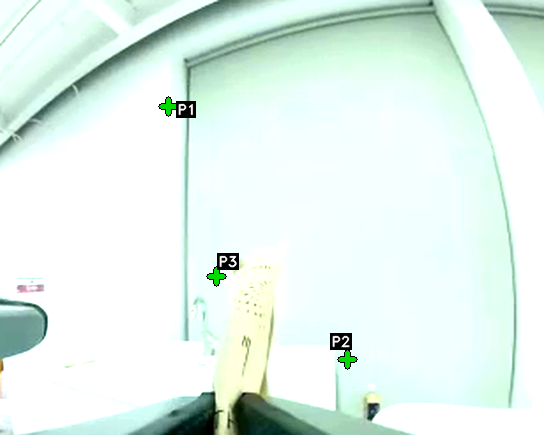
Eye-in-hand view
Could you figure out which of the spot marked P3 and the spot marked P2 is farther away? spot marked P3
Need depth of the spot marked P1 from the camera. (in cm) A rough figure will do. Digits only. 145
